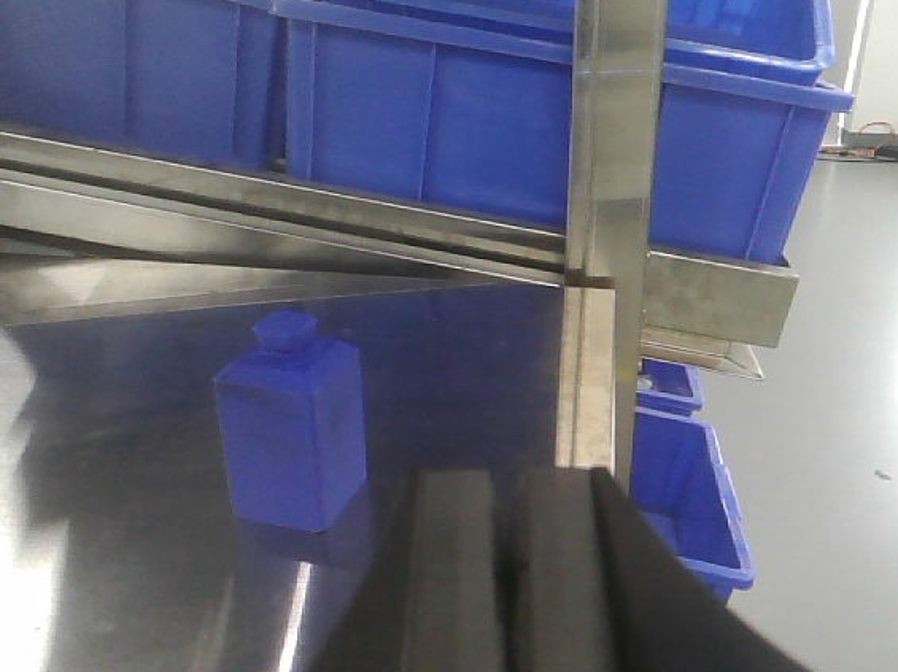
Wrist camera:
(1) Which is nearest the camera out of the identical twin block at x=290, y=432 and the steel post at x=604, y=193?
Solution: The identical twin block is the nearer one.
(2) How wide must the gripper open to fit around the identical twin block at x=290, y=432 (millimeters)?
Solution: My estimate is 60 millimeters.
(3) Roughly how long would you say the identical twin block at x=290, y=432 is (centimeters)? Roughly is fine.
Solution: Approximately 9 centimeters.
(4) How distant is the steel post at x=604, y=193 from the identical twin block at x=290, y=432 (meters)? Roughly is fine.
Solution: They're about 0.34 meters apart.
